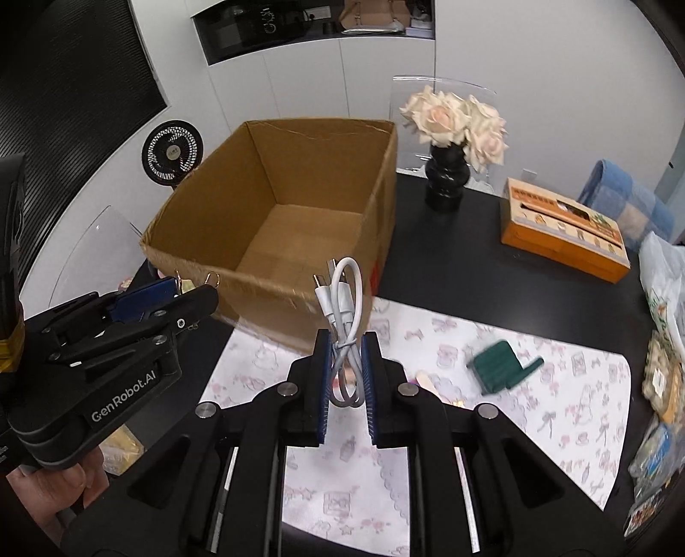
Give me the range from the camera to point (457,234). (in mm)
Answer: Somewhere near 471 mm.
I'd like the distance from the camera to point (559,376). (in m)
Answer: I'd estimate 0.296 m.
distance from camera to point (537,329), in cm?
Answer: 34.7 cm from the camera.
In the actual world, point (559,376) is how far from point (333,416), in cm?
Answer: Roughly 36.9 cm in a straight line.
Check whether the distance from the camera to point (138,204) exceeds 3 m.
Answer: No.
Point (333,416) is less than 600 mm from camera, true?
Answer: Yes.
